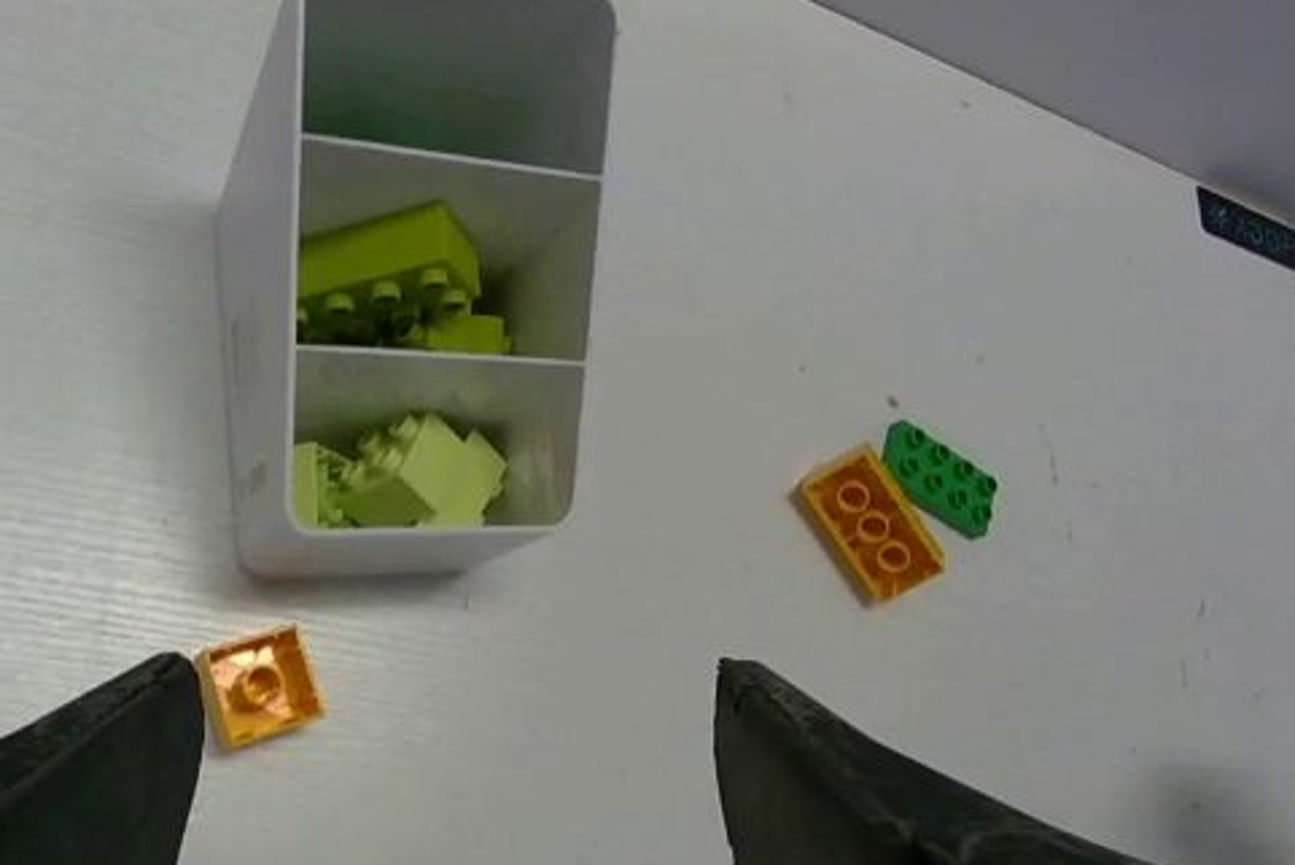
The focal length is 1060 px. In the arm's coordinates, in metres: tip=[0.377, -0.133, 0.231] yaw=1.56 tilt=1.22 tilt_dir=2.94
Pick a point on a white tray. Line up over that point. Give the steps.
White tray: at (424, 74)
Spot straight below the gripper: (171, 787)
Error right in the picture ≈ 0.040 m
Error up in the picture ≈ 0.210 m
Picture right, in the arm's axes = (cos(yaw), sin(yaw)) = (cos(1.56), sin(1.56)) = (0.011, 1.000)
Picture up, in the arm's axes = (-sin(yaw), cos(yaw)) = (-1.000, 0.011)
Move = error right * picture right + error up * picture up = 0.040 * (0.011, 1.000) + 0.210 * (-1.000, 0.011) = (-0.210, 0.042) m
Target = tip + move = (0.377, -0.133) + (-0.210, 0.042) = (0.167, -0.091) m
Length of the move = sqrt((-0.210)^2 + 0.042^2) = 0.214 m
Lined up to begin with (within 0.02 m)? 0.214 >= 0.02, so no
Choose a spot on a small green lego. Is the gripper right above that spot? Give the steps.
Small green lego: at (946, 483)
Spot straight below the gripper: (171, 787)
Error right in the picture ≈ 0.338 m
Error up in the picture ≈ 0.150 m
Picture right, in the arm's axes = (cos(yaw), sin(yaw)) = (cos(1.56), sin(1.56)) = (0.011, 1.000)
Picture up, in the arm's axes = (-sin(yaw), cos(yaw)) = (-1.000, 0.011)
Move = error right * picture right + error up * picture up = 0.338 * (0.011, 1.000) + 0.150 * (-1.000, 0.011) = (-0.146, 0.340) m
Target = tip + move = (0.377, -0.133) + (-0.146, 0.340) = (0.231, 0.207) m
Length of the move = sqrt((-0.146)^2 + 0.340^2) = 0.370 m
Lined up (within 0.02 m)? 0.370 >= 0.02, so no
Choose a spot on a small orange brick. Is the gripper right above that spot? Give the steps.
Small orange brick: at (879, 537)
Spot straight below the gripper: (171, 787)
Error right in the picture ≈ 0.284 m
Error up in the picture ≈ 0.114 m
Picture right, in the arm's axes = (cos(yaw), sin(yaw)) = (cos(1.56), sin(1.56)) = (0.011, 1.000)
Picture up, in the arm's axes = (-sin(yaw), cos(yaw)) = (-1.000, 0.011)
Move = error right * picture right + error up * picture up = 0.284 * (0.011, 1.000) + 0.114 * (-1.000, 0.011) = (-0.111, 0.285) m
Target = tip + move = (0.377, -0.133) + (-0.111, 0.285) = (0.266, 0.152) m
Length of the move = sqrt((-0.111)^2 + 0.285^2) = 0.306 m
Lined up (within 0.02 m)? 0.306 >= 0.02, so no
